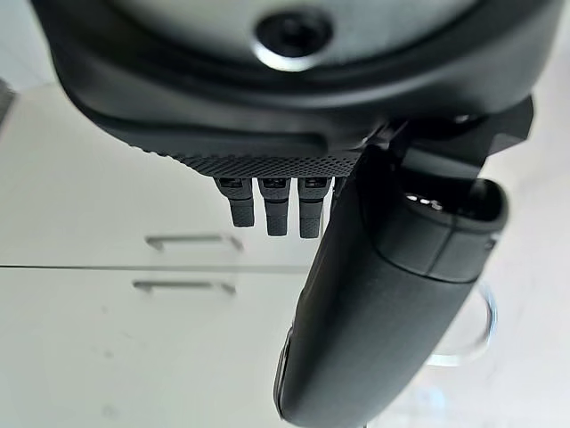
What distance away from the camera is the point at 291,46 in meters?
0.046

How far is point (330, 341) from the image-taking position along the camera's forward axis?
0.245 feet

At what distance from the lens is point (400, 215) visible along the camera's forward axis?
0.055m

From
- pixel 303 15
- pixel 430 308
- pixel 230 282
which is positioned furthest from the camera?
pixel 230 282

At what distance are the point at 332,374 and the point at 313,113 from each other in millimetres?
70

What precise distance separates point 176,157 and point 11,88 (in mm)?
905

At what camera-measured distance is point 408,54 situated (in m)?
0.044

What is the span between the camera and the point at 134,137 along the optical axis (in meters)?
0.065

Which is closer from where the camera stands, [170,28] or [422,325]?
[170,28]

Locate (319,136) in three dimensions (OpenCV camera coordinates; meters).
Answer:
(0.005, -0.020, 0.062)

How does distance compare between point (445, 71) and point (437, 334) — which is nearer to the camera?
point (445, 71)

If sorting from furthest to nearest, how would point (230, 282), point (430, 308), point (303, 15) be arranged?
point (230, 282), point (430, 308), point (303, 15)

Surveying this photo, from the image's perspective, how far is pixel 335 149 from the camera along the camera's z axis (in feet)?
0.223

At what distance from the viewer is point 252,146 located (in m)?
0.068

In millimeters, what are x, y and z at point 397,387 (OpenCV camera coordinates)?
(28, 46, 77)

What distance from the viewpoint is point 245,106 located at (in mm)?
54

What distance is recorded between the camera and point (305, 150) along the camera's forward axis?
0.069 metres

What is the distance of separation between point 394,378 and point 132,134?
9.1 cm

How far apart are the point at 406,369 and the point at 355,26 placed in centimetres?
7.9

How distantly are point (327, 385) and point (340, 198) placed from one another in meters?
0.056

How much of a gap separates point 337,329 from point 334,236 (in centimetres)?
2.5

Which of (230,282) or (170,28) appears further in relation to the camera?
(230,282)

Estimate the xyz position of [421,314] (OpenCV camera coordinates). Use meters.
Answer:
(0.029, 0.021, 0.063)
